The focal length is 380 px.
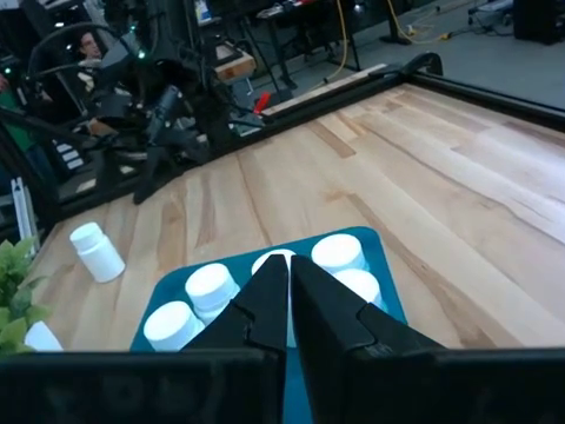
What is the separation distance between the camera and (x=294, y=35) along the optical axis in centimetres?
445.7

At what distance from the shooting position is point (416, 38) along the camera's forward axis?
4077 mm

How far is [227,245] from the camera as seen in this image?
0.461 meters

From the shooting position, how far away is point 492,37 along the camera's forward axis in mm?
3527

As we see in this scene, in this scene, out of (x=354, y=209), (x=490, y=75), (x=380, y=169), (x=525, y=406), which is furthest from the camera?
(x=490, y=75)

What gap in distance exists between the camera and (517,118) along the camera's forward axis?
49.4 cm

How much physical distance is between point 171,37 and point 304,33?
14.146 feet

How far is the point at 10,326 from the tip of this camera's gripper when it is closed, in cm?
24.5

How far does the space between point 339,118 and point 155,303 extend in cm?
50.4

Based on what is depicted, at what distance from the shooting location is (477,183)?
411mm

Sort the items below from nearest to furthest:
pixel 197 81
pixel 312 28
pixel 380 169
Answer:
pixel 380 169 → pixel 197 81 → pixel 312 28

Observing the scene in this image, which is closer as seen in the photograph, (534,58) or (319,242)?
(319,242)

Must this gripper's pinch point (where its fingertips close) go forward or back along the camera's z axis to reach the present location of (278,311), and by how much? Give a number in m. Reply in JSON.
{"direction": "back", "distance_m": 0.038}

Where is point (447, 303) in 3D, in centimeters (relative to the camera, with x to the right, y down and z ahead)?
(12.5, 6.9, 29.8)

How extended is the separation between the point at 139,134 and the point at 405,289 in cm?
40.4

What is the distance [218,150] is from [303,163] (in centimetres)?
20.7

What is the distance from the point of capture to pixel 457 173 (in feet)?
1.427

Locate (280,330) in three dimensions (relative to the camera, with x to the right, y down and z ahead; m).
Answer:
(0.000, 0.020, 0.065)

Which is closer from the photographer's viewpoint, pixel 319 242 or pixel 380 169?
pixel 319 242

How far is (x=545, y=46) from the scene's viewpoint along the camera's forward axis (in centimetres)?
294.2

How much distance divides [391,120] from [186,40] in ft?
1.149

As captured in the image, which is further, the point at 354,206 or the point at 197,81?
the point at 197,81

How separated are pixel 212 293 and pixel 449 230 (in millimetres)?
227

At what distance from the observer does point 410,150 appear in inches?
20.28

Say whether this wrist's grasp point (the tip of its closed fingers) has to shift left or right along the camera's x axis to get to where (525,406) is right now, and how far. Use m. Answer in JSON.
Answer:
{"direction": "right", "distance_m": 0.019}

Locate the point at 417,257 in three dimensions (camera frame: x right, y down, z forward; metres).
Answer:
(0.119, 0.040, 0.348)

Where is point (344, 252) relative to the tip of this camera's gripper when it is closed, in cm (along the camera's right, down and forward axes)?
(3.9, 1.1, 16.0)
